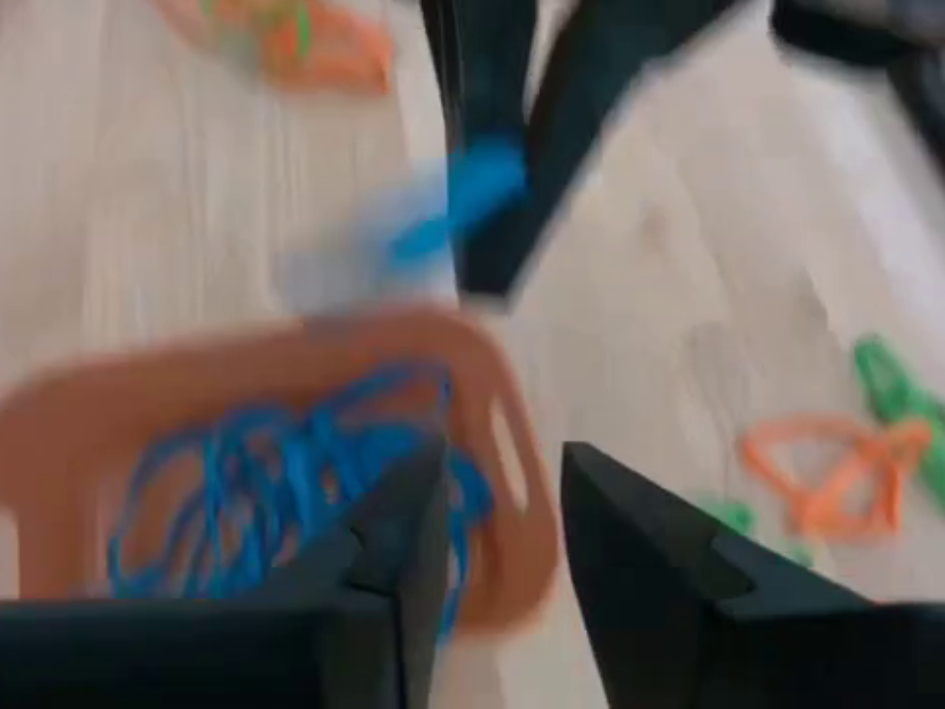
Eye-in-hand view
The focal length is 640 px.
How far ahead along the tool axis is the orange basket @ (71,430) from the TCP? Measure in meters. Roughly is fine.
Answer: Approx. 0.08 meters.
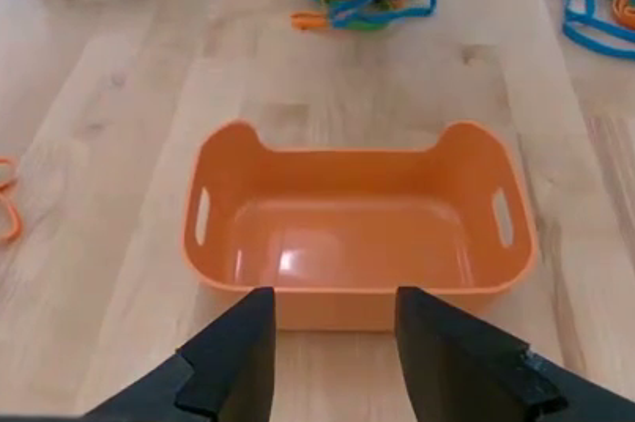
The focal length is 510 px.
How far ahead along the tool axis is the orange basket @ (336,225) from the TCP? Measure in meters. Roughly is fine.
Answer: Approx. 0.18 meters.
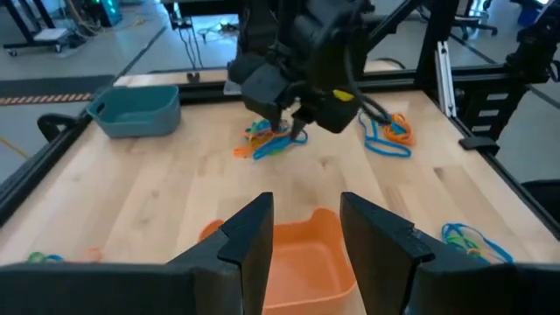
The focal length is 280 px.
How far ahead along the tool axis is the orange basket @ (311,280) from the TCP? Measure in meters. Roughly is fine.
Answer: Approx. 0.15 meters.
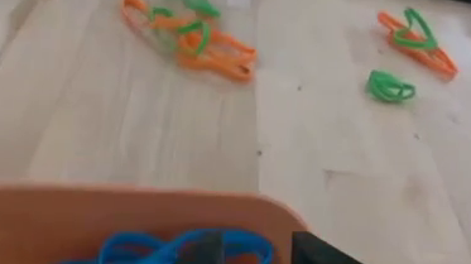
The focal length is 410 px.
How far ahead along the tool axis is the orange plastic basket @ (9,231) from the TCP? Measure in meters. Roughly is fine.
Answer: Approx. 0.06 meters.
